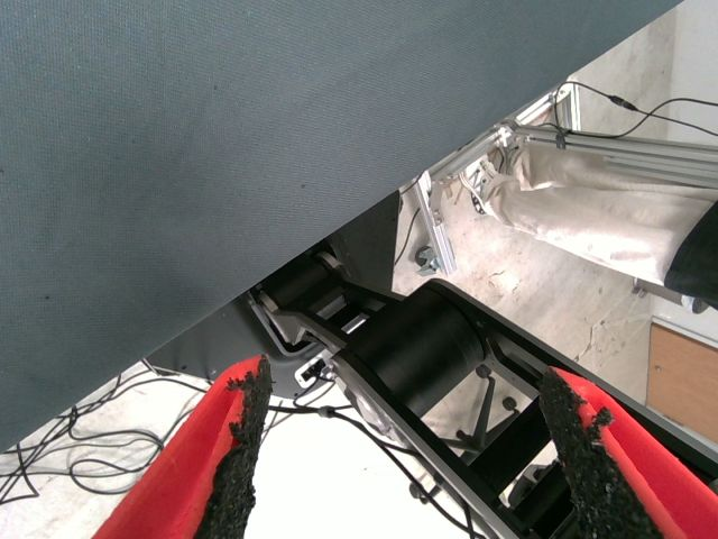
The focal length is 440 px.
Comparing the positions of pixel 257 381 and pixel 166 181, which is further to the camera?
pixel 166 181

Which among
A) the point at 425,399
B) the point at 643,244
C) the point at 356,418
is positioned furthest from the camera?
the point at 643,244

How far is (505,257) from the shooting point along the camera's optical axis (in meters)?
1.626

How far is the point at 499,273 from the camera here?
163.4 cm

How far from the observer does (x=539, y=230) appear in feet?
4.168

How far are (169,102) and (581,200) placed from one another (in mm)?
1170

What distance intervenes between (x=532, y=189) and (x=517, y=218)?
9.5 cm

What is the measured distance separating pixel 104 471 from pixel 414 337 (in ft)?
3.295

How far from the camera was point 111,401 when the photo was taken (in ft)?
3.386

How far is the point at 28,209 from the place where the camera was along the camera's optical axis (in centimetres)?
14.4

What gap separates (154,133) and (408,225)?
1.164 metres

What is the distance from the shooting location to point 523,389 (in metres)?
0.507

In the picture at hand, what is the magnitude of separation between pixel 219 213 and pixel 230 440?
12.3 centimetres

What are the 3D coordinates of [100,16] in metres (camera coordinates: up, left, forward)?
(0.082, 0.085, 0.137)

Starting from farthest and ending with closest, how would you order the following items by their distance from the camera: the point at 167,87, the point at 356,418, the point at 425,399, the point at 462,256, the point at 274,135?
1. the point at 462,256
2. the point at 356,418
3. the point at 425,399
4. the point at 274,135
5. the point at 167,87

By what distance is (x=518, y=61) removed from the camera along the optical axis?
0.241 m

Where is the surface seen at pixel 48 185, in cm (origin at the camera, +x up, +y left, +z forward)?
(3.0, 10.6, 14.5)

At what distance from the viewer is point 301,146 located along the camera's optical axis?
0.188m

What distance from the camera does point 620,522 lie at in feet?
0.221

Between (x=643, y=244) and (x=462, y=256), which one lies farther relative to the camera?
(x=462, y=256)

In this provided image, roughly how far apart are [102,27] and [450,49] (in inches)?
5.94

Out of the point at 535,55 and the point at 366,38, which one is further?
the point at 535,55

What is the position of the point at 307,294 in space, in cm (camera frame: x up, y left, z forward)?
(-3.8, 10.6, 79.9)
